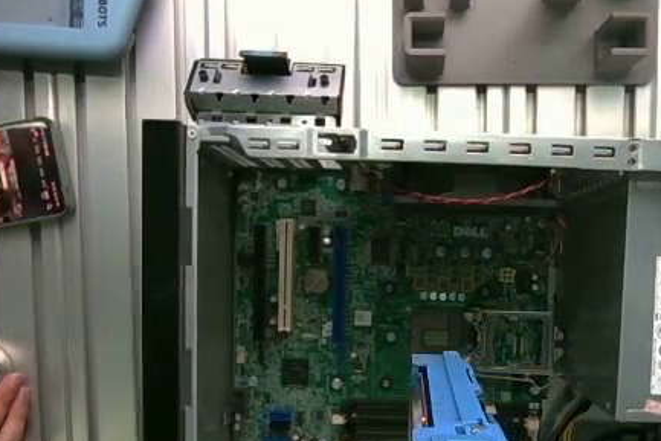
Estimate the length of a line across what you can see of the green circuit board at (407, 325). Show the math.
True size ≈ 24.7 cm
Edge pixels: (235, 325), (553, 325)
Size in pixels = 553 - 235 = 318 px
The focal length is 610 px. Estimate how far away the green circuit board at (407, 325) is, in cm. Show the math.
Distance from the camera = focal length × true size / size in pixels = 610 × 24.7 / 318 = 47.4 cm
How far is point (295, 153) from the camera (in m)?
0.309
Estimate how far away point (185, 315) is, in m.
0.320
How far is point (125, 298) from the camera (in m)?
0.490
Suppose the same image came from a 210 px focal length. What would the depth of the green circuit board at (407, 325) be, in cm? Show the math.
Distance from the camera = focal length × true size / size in pixels = 210 × 24.7 / 318 = 16.3 cm
